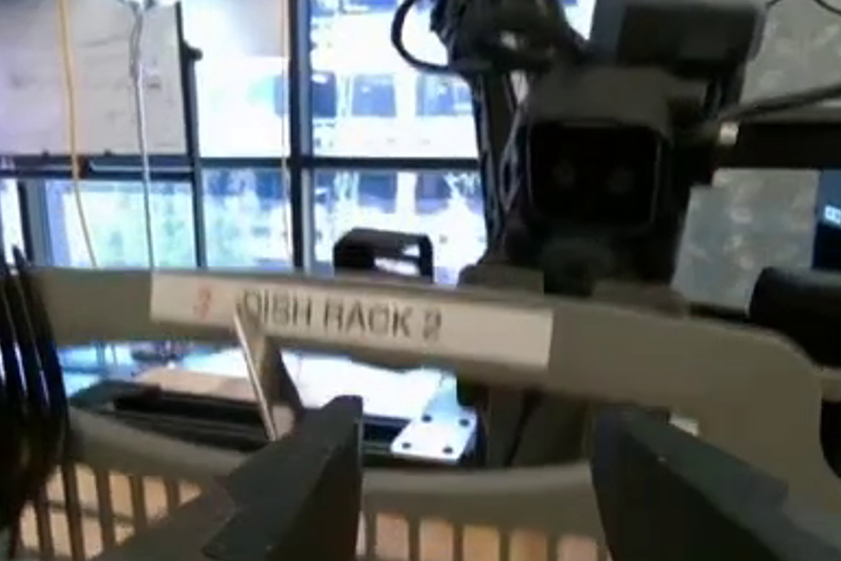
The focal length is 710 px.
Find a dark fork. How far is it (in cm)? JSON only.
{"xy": [18, 356], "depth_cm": 19.6}
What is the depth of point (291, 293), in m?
0.180
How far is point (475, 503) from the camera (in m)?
0.191
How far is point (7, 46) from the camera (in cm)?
313.9
